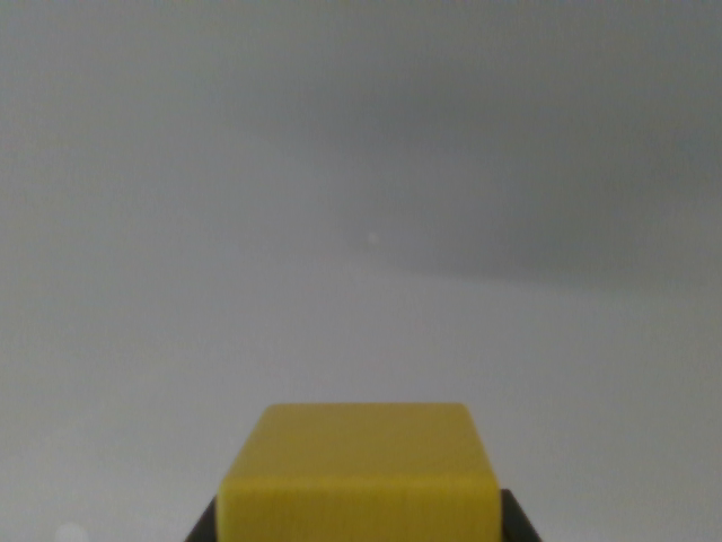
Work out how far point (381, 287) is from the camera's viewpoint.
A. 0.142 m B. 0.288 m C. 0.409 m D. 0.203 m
B

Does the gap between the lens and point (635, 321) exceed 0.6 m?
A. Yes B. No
B

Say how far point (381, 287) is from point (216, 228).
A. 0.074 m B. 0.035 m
A

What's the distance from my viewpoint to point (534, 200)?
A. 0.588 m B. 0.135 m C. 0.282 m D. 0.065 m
C

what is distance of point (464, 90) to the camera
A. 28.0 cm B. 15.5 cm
A

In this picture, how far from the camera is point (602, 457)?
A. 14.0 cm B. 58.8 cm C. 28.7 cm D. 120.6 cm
C

